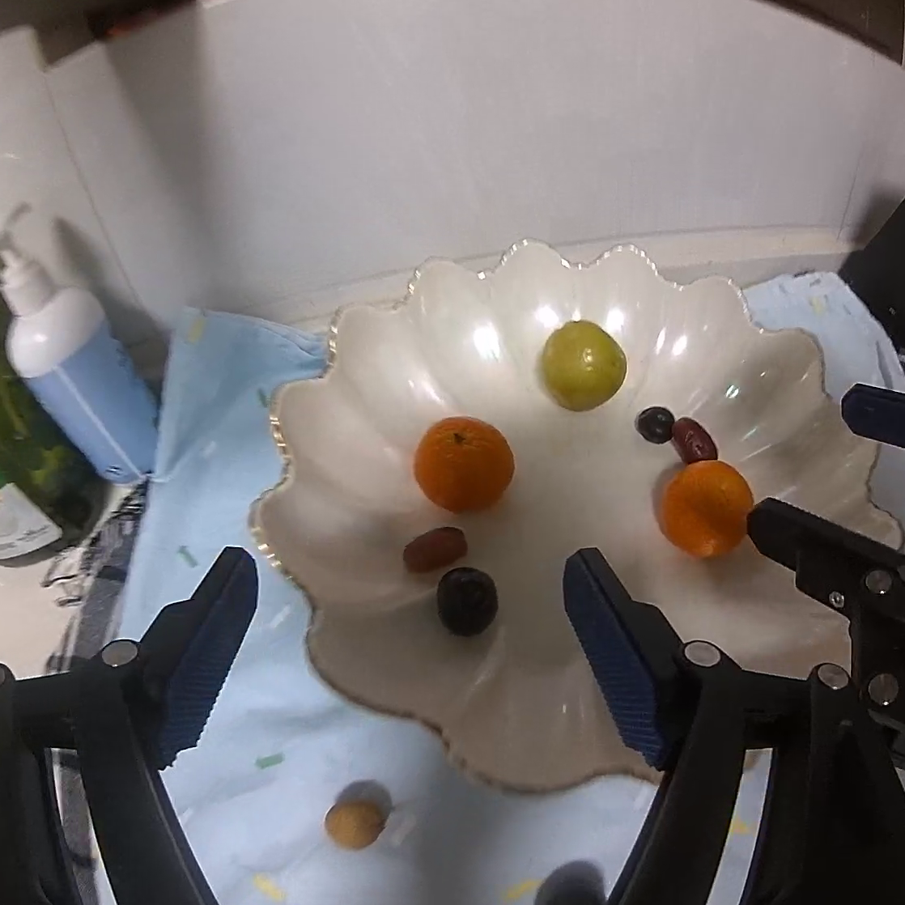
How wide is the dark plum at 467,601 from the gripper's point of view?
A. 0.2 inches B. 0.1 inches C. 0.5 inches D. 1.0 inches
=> D
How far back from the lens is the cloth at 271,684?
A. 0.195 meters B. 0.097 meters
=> A
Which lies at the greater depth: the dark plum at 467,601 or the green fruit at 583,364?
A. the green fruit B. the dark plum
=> A
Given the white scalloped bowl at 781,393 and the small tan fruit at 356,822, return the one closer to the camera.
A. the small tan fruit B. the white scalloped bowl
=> A
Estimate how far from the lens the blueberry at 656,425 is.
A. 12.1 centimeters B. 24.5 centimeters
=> B
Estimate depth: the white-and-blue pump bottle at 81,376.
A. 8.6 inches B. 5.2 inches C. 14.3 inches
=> A
